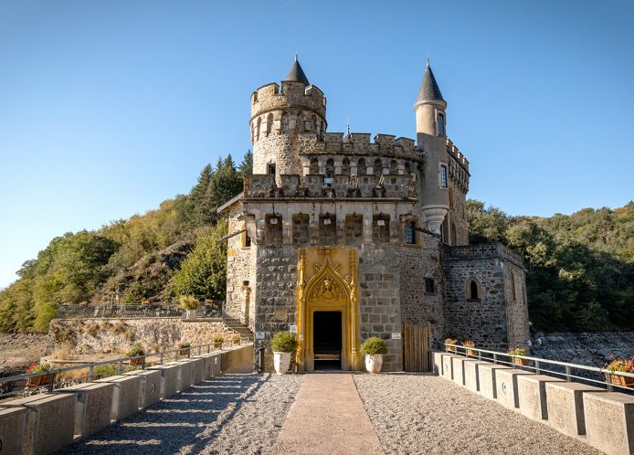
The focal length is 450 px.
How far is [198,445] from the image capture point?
642cm

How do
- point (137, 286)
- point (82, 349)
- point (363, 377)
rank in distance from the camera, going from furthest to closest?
1. point (137, 286)
2. point (82, 349)
3. point (363, 377)

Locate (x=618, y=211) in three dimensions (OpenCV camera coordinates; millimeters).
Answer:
(50067, -2677, 73283)

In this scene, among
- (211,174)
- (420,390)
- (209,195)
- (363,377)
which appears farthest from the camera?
(211,174)

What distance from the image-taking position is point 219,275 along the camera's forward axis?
3346 cm

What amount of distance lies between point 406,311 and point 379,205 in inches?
442

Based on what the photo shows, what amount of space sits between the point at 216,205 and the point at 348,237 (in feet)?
123

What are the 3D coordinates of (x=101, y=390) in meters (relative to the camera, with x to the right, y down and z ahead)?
(-3.44, 2.61, 7.25)

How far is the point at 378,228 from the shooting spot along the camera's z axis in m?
15.5

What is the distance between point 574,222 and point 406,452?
251 feet

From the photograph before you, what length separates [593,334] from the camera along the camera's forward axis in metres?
39.9

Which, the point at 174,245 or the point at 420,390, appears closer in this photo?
the point at 420,390

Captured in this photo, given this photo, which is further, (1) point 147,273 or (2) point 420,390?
(1) point 147,273

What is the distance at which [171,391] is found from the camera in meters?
10.3

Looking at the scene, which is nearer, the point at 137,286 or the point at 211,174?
the point at 137,286

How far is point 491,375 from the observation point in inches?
392

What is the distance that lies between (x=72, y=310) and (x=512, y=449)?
3457 cm

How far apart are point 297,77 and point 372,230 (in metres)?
17.0

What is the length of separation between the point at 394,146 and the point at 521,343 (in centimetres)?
1525

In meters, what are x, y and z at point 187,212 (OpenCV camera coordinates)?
(-16.28, -1.93, 56.33)

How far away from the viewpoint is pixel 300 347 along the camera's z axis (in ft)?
49.1

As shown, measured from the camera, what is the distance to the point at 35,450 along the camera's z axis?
5.54 m

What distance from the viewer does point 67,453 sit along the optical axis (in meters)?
5.96
